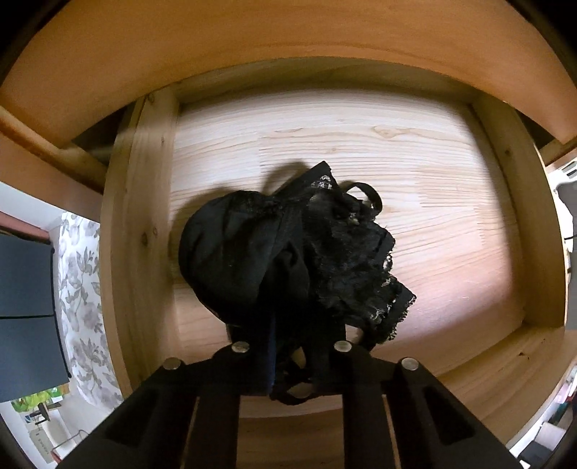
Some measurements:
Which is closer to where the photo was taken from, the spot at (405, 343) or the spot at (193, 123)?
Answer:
spot at (405, 343)
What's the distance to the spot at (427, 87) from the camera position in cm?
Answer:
15.7
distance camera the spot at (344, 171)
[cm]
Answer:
15.3
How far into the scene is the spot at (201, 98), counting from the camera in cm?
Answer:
16.0
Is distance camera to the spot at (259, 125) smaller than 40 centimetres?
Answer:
Yes
